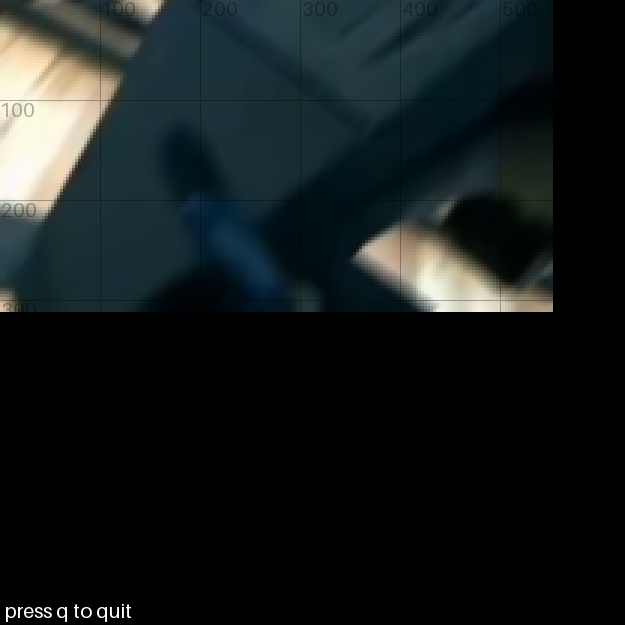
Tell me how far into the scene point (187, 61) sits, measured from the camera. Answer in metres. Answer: Roughly 0.077 metres.
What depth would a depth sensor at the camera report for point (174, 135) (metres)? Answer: The camera is 0.080 metres from point (174, 135).
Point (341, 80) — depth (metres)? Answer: About 0.070 metres.
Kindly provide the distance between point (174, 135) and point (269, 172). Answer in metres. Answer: Roughly 0.014 metres.
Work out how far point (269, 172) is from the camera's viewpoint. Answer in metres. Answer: Around 0.074 metres.
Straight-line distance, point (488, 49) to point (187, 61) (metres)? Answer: ~0.035 metres
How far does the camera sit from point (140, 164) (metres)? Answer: The camera is 0.084 metres from point (140, 164).
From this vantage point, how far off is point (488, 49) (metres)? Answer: It's roughly 0.072 metres from the lens.
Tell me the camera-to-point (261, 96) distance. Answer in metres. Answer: The camera is 0.073 metres from point (261, 96).
